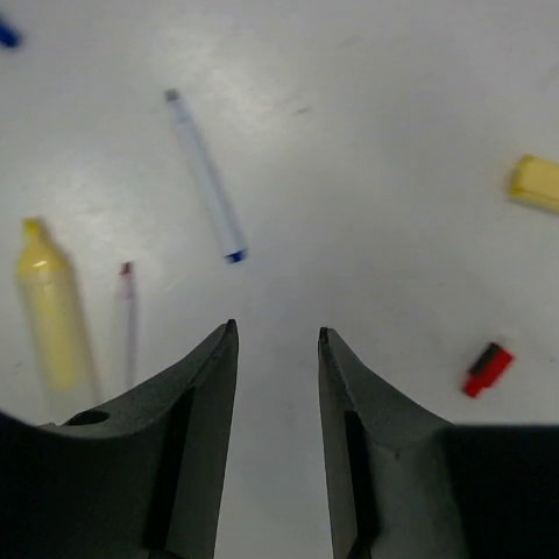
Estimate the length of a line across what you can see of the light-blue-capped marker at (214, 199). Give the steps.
Physical span ≈ 9.1 cm
Opposite edges: (171, 90), (239, 260)
Apparent span = √((239 − 171)² + (260 − 90)²) = 183 px
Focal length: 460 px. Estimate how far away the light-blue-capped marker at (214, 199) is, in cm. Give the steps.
Distance from the camera = focal length × physical span ÷ apparent span = 460 × 9.1 ÷ 183 = 22.9 cm
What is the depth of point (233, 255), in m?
0.243
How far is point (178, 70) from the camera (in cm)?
22.2
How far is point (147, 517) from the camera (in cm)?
6.5
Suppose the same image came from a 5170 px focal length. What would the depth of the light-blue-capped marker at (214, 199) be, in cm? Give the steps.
Distance from the camera = focal length × physical span ÷ apparent span = 5170 × 9.1 ÷ 183 = 257.1 cm
